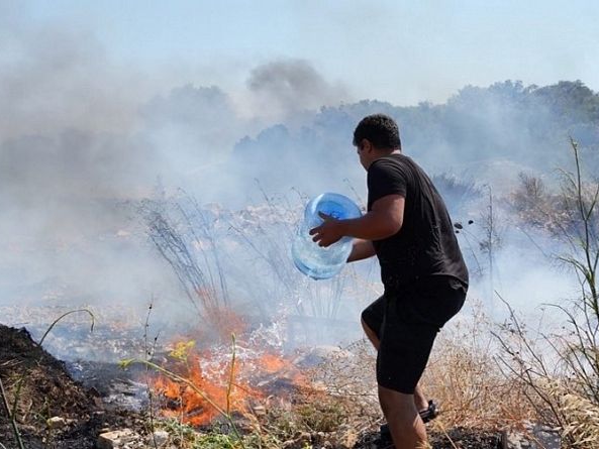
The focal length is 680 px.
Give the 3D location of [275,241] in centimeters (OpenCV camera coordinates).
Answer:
(-39, 28, 1098)

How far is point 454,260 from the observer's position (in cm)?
318

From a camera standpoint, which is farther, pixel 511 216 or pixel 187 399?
pixel 511 216

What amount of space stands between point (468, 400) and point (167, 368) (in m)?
3.19

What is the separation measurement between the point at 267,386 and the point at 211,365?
0.77m

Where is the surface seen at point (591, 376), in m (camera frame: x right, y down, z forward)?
(1.40, 0.73, 3.24)

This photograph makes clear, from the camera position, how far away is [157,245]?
10.3m

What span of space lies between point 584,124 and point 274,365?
14337mm

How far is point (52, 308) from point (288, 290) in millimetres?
3574

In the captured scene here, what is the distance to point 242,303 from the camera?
9.57 meters

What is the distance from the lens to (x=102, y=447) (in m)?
3.93

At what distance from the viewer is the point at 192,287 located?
32.9ft

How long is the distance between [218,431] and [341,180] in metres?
11.9

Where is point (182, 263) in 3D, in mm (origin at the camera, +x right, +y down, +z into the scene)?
(-1676, 564, 9765)

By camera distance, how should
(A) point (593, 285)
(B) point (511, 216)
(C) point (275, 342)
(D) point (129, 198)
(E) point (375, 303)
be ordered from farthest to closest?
(D) point (129, 198) > (B) point (511, 216) > (C) point (275, 342) > (E) point (375, 303) > (A) point (593, 285)

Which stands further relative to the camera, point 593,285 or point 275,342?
point 275,342

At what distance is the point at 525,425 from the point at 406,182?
5.25ft

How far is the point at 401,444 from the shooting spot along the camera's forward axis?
3.02 meters

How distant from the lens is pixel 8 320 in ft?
32.2

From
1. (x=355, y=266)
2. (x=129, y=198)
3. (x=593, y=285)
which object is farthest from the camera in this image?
(x=129, y=198)

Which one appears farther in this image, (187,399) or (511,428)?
(187,399)

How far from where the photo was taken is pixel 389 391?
9.92ft

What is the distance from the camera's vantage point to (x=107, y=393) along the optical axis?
5.65 m
